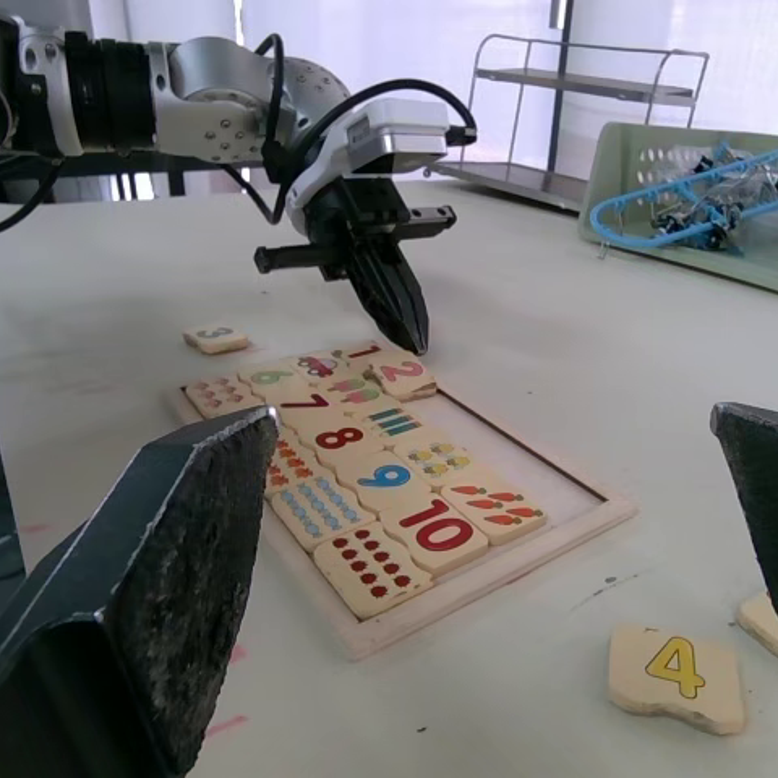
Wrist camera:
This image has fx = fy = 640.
Would you mind estimating how wide the tile at <663, 673> is in centimetres? 3.6 cm
Quick one: depth of the tile at <663, 673> in centimetres? 17.9 cm
